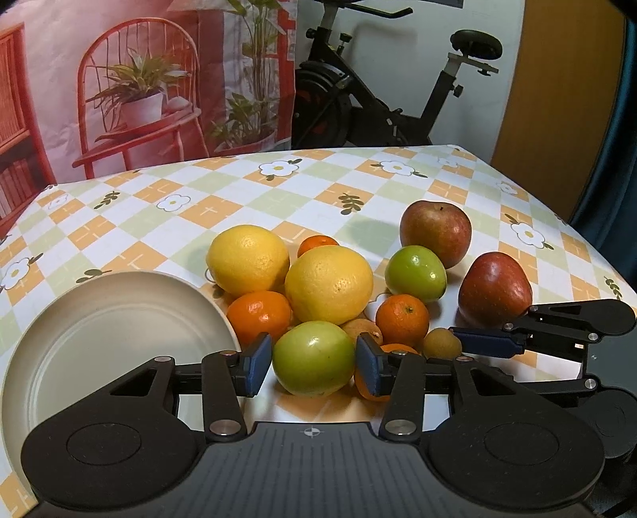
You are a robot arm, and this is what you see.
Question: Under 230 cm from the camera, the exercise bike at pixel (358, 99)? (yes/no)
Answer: yes

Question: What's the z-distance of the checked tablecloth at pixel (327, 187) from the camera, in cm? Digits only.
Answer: 37.6

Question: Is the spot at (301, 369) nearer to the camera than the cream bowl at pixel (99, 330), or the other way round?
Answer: spot at (301, 369)

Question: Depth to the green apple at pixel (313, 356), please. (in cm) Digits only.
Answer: 15.0

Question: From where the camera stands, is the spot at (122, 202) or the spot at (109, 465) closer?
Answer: spot at (109, 465)

